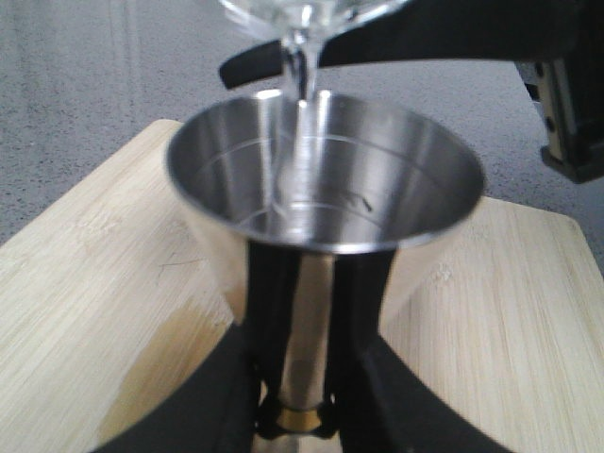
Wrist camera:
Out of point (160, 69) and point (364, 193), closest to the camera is point (364, 193).
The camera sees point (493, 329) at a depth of 204 mm.
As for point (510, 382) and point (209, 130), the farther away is point (510, 382).
